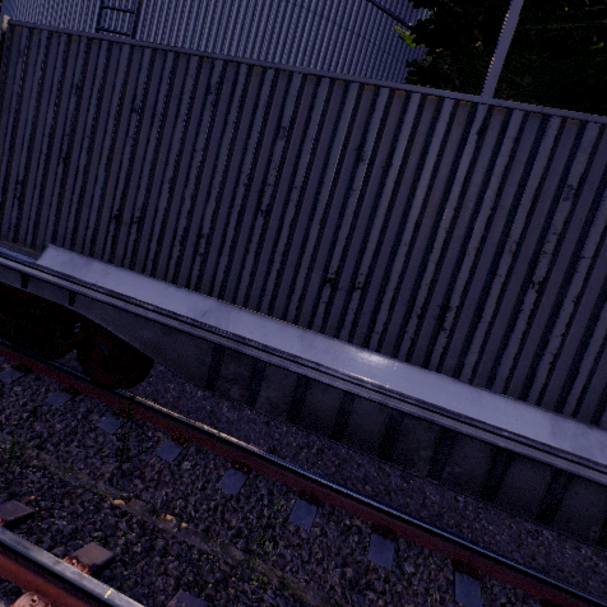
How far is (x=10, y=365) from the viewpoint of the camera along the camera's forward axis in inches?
200

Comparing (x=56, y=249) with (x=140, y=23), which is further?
(x=140, y=23)

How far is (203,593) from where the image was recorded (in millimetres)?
3021

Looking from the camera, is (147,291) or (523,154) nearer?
(523,154)

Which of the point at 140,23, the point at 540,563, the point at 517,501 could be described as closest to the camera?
the point at 517,501

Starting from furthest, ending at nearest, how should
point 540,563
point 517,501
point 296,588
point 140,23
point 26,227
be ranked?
1. point 140,23
2. point 26,227
3. point 540,563
4. point 517,501
5. point 296,588

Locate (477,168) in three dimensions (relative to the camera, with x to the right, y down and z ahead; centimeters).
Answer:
(149, -117, 358)

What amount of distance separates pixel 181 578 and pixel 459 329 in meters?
3.02

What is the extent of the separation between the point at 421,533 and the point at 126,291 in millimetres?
3865

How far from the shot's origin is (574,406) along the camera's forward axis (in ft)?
11.8

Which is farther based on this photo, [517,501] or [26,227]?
[26,227]

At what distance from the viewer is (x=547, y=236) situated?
11.4 ft

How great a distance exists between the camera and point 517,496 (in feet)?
12.1

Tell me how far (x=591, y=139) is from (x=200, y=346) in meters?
3.91

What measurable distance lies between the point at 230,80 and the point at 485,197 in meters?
2.68

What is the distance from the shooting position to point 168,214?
14.1 ft

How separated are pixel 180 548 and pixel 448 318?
299 cm

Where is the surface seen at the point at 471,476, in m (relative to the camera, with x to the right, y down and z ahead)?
(1.47, 1.53, 3.76)

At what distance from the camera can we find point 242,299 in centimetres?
417

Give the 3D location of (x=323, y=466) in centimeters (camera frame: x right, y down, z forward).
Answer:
(22, 195, 500)

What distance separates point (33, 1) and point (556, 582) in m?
16.0

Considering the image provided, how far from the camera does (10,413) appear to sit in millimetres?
4308

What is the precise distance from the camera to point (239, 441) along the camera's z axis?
454 cm
